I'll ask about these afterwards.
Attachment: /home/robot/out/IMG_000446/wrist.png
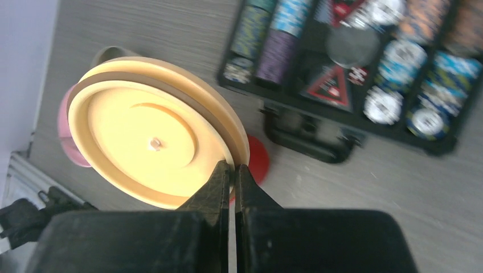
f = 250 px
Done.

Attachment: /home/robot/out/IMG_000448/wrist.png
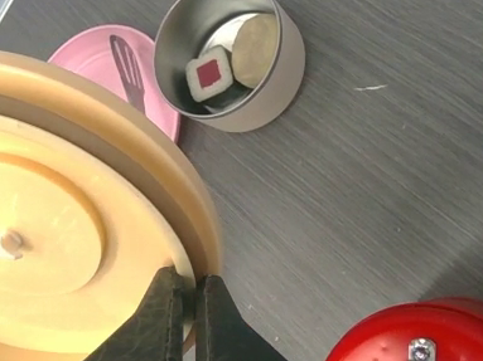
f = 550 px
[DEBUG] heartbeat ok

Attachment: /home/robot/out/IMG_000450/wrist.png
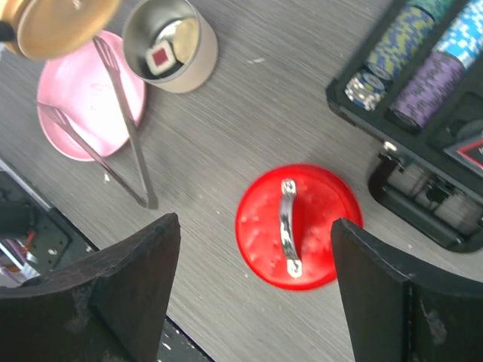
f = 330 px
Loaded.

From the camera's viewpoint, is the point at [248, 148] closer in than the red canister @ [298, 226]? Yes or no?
No.
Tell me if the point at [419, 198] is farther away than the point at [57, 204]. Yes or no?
No.
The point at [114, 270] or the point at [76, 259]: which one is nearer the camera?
The point at [114, 270].
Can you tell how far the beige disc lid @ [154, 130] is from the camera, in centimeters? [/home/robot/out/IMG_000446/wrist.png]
13.7 centimeters.
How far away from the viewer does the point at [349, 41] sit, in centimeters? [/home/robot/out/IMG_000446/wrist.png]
31.5 centimeters.
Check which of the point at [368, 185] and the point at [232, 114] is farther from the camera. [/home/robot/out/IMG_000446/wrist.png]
The point at [368, 185].
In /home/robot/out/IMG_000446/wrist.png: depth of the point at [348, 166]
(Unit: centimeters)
37.3 centimeters.
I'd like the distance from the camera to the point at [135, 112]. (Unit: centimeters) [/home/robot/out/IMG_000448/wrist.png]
12.2 centimeters.
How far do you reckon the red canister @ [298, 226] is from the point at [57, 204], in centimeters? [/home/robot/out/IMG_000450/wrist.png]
46.6 centimeters.
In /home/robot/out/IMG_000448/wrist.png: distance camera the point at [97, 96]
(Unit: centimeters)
11.7 centimeters.
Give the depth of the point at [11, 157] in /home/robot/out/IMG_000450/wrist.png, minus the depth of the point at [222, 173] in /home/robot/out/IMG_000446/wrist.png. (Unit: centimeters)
47.7 centimeters.
